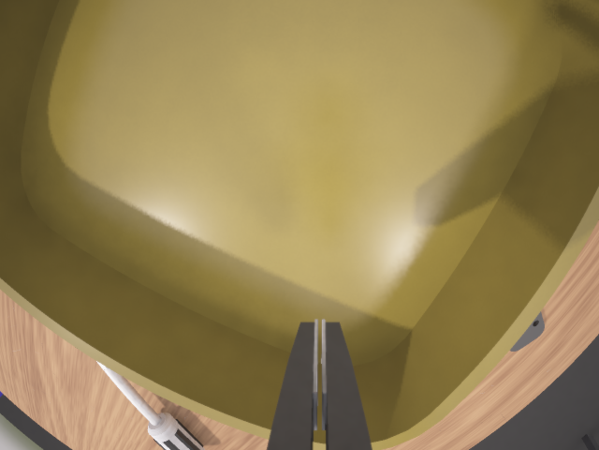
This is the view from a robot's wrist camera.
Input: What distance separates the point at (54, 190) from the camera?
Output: 4.9 in.
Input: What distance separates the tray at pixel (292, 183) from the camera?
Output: 4.5 in.
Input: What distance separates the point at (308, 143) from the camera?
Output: 4.3 in.
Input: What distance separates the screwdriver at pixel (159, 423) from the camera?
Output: 6.4 in.
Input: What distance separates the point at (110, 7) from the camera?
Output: 3.8 in.
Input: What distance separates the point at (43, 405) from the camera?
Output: 8.3 in.
